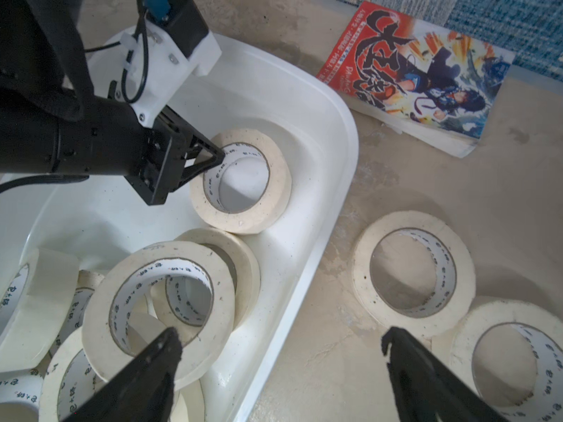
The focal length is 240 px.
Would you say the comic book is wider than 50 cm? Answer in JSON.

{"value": false}

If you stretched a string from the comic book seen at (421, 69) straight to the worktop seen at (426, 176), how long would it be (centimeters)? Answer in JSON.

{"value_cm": 12.9}

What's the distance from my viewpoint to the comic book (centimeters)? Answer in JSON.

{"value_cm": 30.2}

